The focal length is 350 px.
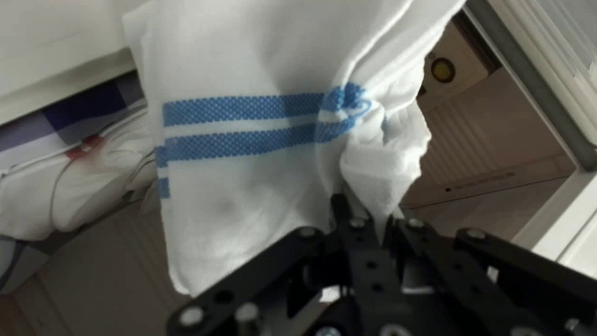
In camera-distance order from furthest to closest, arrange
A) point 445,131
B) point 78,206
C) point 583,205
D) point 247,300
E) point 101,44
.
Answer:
point 445,131
point 78,206
point 583,205
point 101,44
point 247,300

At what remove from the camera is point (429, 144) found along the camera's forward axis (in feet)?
1.336

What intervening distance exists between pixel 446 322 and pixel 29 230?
1.032ft

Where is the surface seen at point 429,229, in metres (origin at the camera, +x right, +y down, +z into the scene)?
(0.048, 0.023, 0.128)

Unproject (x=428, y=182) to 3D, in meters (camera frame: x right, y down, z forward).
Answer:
(0.166, 0.019, 0.444)

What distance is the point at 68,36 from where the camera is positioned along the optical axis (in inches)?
5.84

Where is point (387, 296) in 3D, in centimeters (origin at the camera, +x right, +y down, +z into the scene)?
(2.2, 3.1, 8.5)

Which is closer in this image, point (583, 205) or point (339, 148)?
point (339, 148)

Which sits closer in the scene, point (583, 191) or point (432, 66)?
point (583, 191)

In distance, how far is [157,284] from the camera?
16.13 inches

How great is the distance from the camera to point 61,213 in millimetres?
281

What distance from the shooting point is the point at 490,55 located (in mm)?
273

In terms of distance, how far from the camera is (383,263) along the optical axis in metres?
0.098

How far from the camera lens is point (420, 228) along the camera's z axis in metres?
0.127

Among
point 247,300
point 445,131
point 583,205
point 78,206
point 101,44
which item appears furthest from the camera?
point 445,131

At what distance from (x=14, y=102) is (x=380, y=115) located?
0.499ft

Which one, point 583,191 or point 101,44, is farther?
point 583,191

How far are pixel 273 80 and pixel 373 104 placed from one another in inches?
1.92

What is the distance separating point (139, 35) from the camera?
0.492 ft

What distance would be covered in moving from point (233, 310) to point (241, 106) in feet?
0.334

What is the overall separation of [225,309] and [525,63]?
10.43 inches

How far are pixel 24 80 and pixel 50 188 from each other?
141 mm

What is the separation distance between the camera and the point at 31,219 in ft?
0.877
